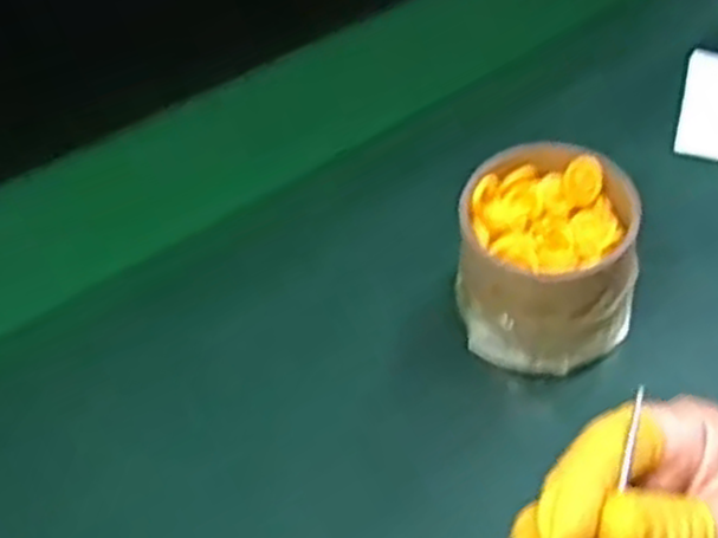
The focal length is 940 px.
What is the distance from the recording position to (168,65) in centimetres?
85.1

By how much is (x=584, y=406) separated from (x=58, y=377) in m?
0.239

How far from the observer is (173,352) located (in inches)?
18.60

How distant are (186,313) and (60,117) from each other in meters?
0.426

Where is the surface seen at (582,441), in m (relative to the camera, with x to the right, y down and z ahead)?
(0.063, 0.048, 0.255)

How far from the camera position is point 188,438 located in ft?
1.457

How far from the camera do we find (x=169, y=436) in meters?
0.445

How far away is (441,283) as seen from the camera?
475mm

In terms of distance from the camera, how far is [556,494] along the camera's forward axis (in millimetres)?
244

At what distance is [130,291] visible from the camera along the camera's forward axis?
0.499 metres

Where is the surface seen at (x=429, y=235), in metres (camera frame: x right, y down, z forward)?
(0.040, -0.017, 0.494)

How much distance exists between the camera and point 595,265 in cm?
39.3

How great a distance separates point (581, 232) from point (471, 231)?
1.99 inches

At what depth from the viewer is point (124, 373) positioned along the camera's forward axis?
469 millimetres

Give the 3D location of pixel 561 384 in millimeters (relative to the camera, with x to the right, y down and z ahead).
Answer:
(99, 56, 446)

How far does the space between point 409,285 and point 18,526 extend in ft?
0.636
